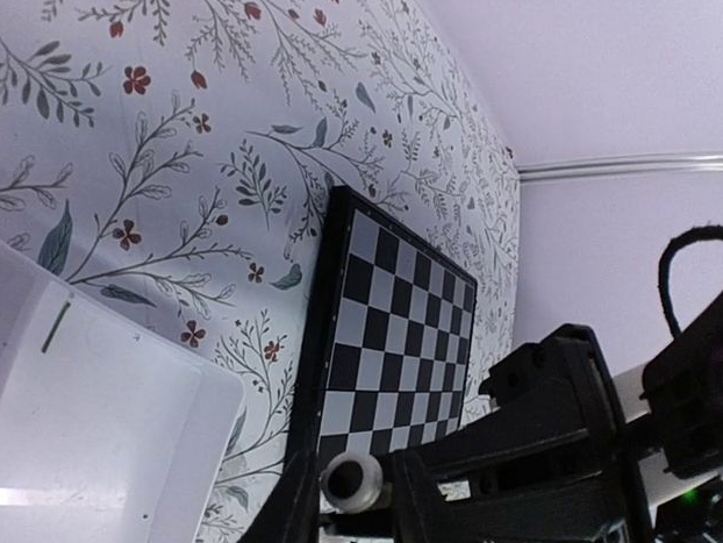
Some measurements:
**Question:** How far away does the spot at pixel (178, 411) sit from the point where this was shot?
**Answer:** Estimated at 18.2 centimetres.

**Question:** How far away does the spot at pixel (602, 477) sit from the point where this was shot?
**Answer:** Estimated at 9.5 centimetres.

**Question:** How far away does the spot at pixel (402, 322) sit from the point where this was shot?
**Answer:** Estimated at 33.5 centimetres.

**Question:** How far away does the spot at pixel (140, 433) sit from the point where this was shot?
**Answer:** Estimated at 16.3 centimetres.

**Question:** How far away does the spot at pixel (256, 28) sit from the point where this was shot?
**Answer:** Estimated at 22.3 centimetres.

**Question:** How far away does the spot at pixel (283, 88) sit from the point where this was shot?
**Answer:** Estimated at 24.5 centimetres.

